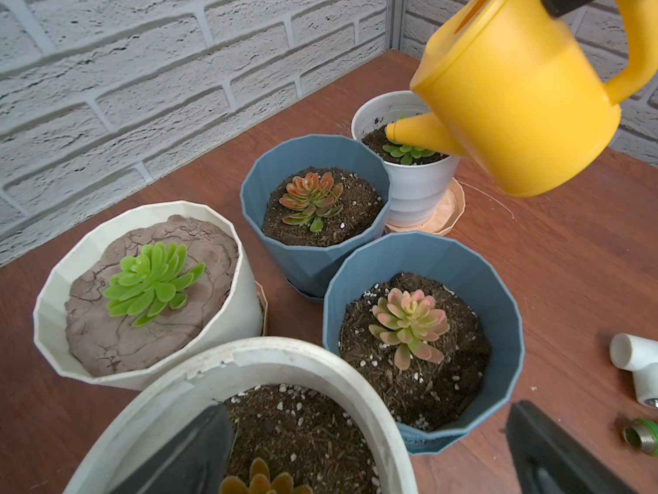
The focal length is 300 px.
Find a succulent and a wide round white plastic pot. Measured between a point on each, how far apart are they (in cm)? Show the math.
Succulent: at (145, 285), depth: about 21.4 cm
Wide round white plastic pot: at (244, 364), depth: about 17.8 cm
Difference in the image plane: about 9.6 cm
Depth difference = 21.4 - 17.8 = 3.6 cm
Distance = sqrt(difference in the image plane^2 + depth difference^2) = sqrt(9.6^2 + 3.6^2) = 10.3 cm
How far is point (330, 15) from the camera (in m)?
0.56
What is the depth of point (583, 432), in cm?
27.6
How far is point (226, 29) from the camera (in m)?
0.44
